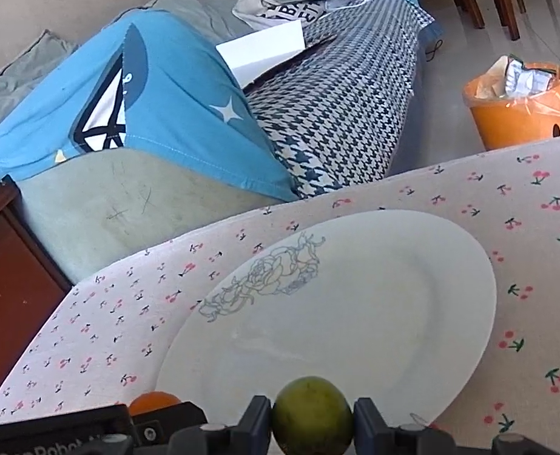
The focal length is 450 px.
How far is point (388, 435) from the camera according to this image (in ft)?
0.305

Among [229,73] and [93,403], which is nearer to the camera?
[93,403]

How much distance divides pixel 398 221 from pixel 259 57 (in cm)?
90.1

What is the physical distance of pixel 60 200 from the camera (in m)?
0.473

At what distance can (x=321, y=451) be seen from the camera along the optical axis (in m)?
0.119

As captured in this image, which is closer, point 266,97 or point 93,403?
point 93,403

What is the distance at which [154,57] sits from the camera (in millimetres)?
355

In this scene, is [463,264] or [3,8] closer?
[463,264]

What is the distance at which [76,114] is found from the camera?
1.303 ft

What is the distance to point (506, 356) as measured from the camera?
0.572 ft

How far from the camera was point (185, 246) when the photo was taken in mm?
441

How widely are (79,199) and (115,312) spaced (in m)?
0.139

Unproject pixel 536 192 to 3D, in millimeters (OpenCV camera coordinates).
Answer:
(163, -28, 257)

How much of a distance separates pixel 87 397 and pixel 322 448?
0.260 m

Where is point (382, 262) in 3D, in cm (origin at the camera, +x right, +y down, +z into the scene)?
(6.1, 2.1, 26.5)

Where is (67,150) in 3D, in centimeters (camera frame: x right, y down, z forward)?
(-21.6, -8.5, 42.5)

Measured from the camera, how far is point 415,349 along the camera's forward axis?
7.75 inches

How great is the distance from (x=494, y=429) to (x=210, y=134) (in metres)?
0.317

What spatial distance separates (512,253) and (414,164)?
0.841 meters

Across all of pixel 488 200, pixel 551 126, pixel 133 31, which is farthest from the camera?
pixel 551 126

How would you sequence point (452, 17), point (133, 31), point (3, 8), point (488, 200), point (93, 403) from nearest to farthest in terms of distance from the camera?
point (488, 200) → point (93, 403) → point (133, 31) → point (3, 8) → point (452, 17)

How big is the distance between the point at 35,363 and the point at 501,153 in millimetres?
474

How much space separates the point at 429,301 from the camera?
0.712 ft
